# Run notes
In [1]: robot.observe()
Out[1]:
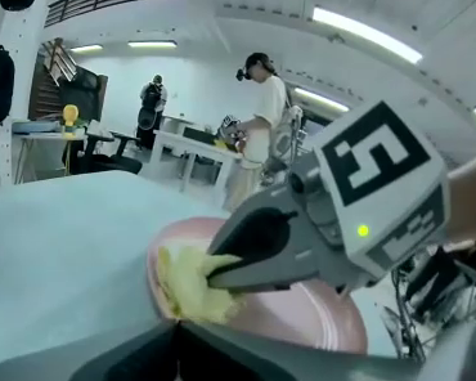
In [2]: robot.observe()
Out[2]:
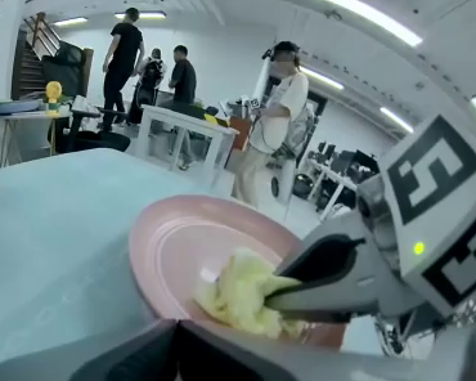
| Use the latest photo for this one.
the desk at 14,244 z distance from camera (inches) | 4.0 |
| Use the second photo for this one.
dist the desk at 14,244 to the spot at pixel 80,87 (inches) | 68.0 |
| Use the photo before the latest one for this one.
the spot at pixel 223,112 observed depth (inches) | 152.1 |
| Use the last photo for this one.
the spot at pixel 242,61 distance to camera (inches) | 139.4 |
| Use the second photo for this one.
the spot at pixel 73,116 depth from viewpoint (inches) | 34.4 |
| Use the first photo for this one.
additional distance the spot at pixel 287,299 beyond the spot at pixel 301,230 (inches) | 2.8 |
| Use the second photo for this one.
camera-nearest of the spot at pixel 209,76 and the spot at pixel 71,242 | spot at pixel 71,242 |
